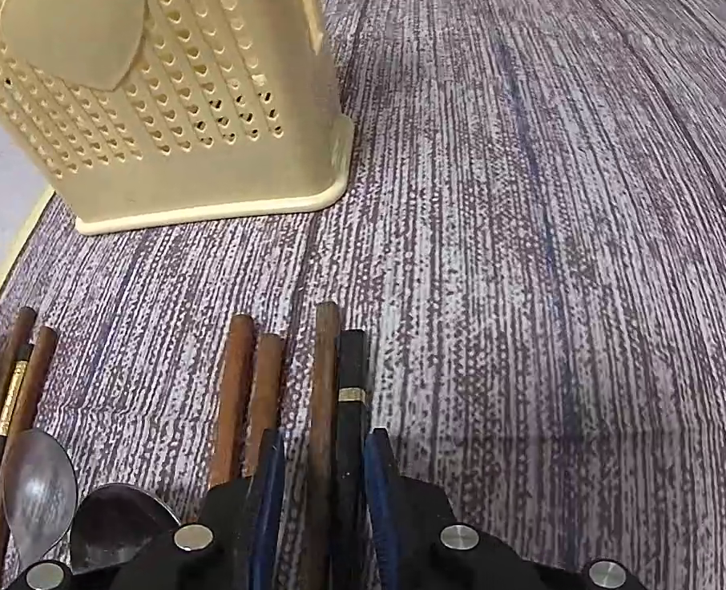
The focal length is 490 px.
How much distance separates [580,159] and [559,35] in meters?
0.12

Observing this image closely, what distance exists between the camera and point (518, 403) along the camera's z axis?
0.432 ft

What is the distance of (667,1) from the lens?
28.1cm

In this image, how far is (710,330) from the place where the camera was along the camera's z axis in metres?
0.13

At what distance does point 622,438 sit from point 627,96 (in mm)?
175

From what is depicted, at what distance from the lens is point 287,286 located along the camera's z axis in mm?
169

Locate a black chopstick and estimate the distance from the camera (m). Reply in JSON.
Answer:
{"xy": [350, 377], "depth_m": 0.140}

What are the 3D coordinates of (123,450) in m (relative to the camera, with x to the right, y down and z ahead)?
(-0.077, 0.050, 0.140)

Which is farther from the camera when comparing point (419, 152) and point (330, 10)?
point (330, 10)

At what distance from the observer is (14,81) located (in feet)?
0.44

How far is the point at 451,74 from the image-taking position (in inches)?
9.23

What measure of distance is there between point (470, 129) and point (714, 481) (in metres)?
0.17

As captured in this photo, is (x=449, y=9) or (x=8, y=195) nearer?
(x=8, y=195)

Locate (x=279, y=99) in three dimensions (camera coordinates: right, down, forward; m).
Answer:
(-0.026, -0.064, 0.150)

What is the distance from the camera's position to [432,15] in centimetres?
28.3

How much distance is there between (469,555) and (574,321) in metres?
0.10

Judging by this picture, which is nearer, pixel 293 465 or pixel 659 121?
pixel 293 465

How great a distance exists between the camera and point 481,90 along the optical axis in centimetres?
22.3
